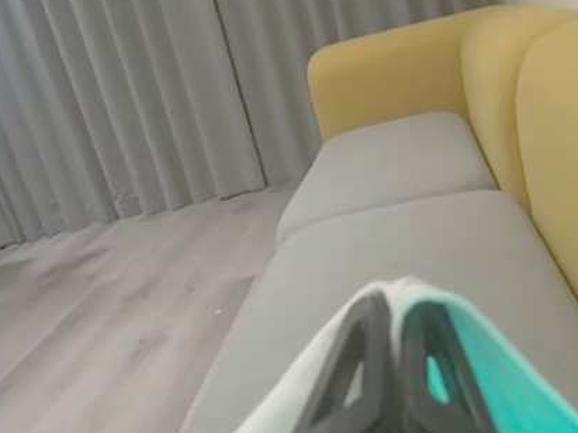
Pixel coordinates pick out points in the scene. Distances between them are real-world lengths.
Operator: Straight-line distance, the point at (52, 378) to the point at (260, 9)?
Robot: 2.23 m
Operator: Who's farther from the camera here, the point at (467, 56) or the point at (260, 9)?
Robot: the point at (260, 9)
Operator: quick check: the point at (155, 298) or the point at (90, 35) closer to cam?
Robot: the point at (155, 298)
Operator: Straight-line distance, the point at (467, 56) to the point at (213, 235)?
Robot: 1.42 m
